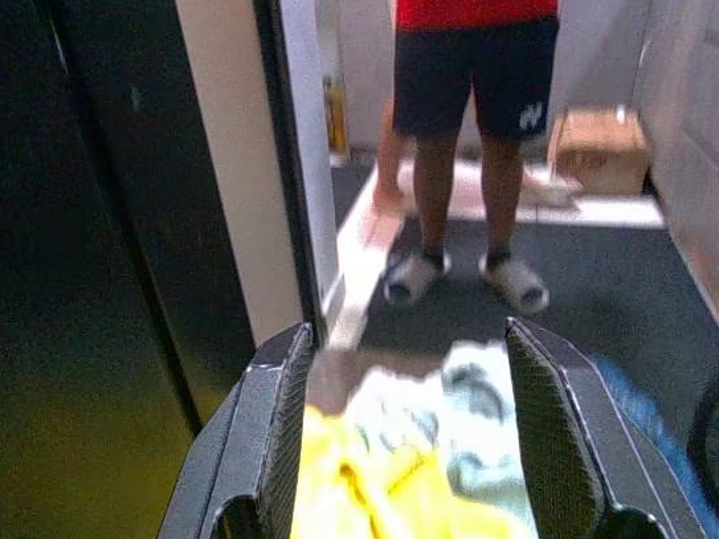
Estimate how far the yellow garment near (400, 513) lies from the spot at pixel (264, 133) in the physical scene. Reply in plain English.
The spot at pixel (264, 133) and the yellow garment near (400, 513) are 82.6cm apart.

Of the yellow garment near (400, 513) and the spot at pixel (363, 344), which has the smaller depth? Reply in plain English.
Checking the yellow garment near (400, 513) against the spot at pixel (363, 344), the one with less depth is the yellow garment near (400, 513).

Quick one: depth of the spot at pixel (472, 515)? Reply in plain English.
In camera coordinates, the spot at pixel (472, 515) has a depth of 29.6cm.

